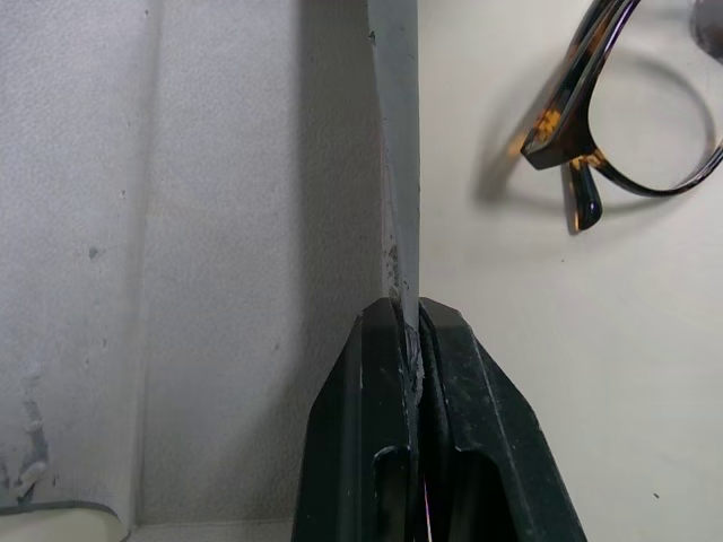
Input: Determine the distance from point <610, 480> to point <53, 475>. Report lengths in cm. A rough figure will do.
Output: 13 centimeters.
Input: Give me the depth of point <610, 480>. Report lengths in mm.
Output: 100 millimeters.
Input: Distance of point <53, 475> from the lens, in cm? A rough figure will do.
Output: 10 centimeters.
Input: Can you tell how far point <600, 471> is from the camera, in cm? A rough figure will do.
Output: 10 centimeters.
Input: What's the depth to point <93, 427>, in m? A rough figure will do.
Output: 0.10 meters.
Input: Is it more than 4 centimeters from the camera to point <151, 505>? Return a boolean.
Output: True
